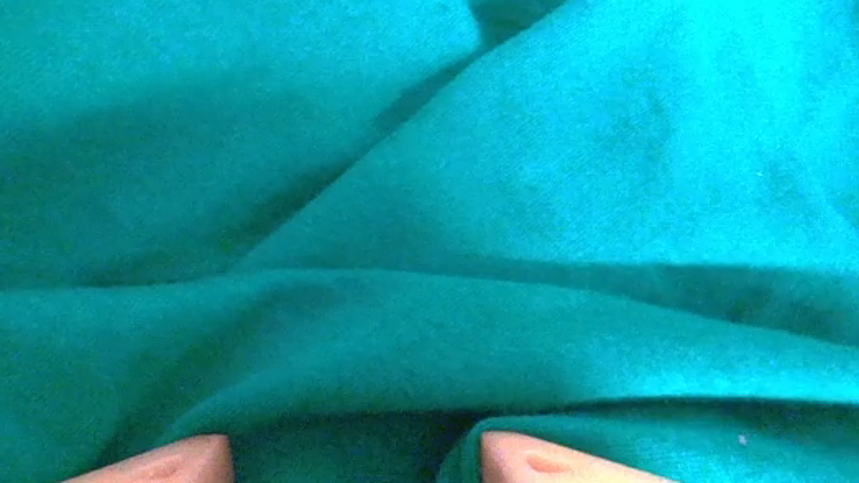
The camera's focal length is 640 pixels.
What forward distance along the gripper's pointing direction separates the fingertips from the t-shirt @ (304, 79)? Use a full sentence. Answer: Depth-wise, along the approach, the t-shirt @ (304, 79) lies in front of the fingers by 34 mm.
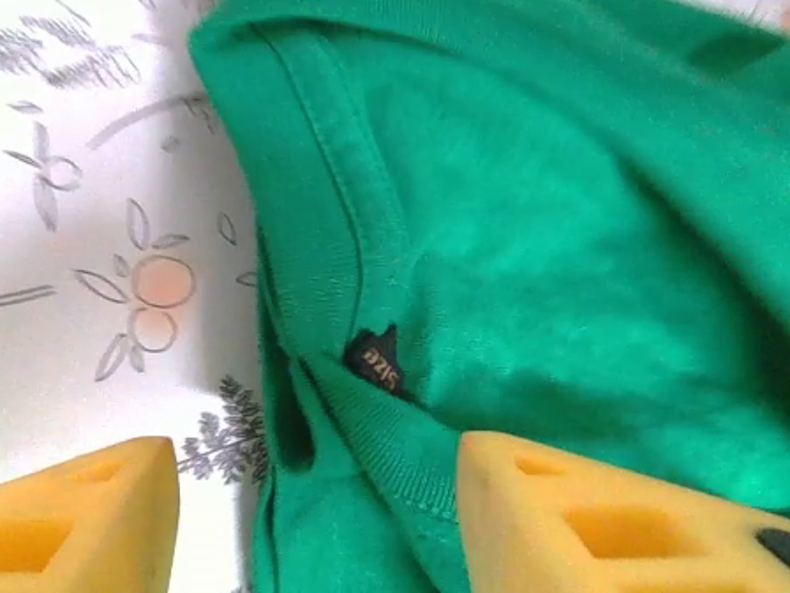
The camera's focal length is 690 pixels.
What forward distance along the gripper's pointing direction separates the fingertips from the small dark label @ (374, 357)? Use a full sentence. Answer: Depth-wise, along the approach, the small dark label @ (374, 357) lies in front of the fingers by 39 mm.
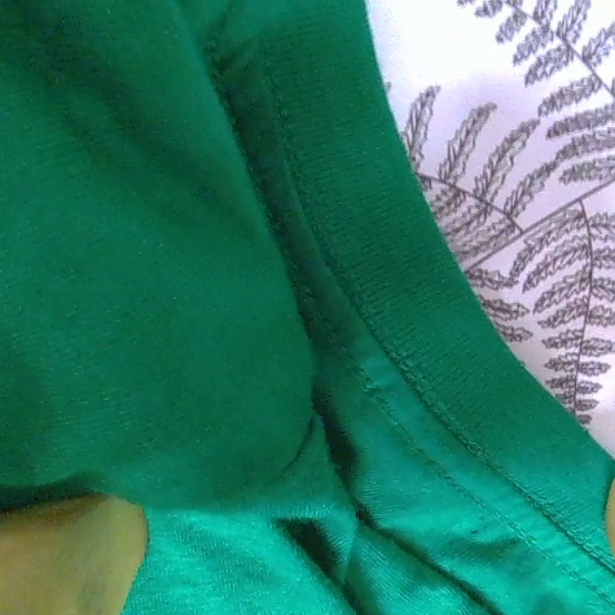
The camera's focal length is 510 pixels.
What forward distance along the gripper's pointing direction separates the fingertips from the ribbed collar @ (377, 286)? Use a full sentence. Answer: Depth-wise, along the approach, the ribbed collar @ (377, 286) lies in front of the fingers by 9 mm.
